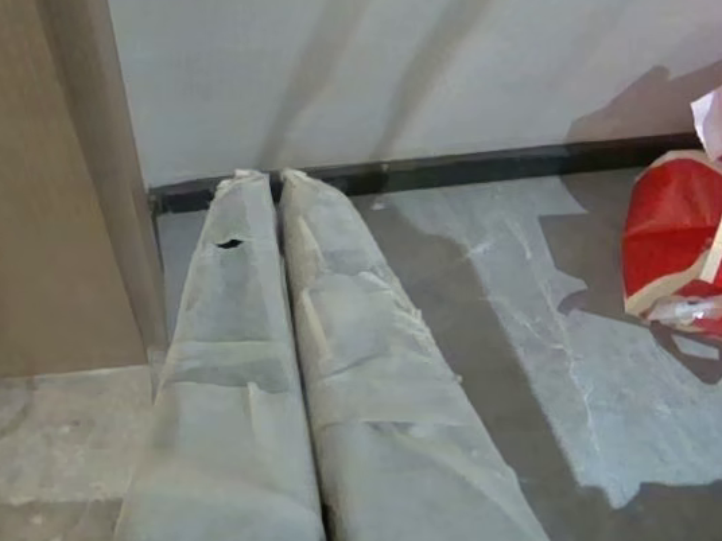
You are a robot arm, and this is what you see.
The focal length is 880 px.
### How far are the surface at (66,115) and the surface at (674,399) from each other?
Roughly 26 inches.

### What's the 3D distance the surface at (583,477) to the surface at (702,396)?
Roughly 5 inches.

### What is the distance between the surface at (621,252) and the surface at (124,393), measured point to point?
Roughly 19 inches.

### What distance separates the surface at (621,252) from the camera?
Roughly 35 inches.

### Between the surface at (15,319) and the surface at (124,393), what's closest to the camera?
The surface at (15,319).

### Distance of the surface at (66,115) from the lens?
Roughly 14 inches.

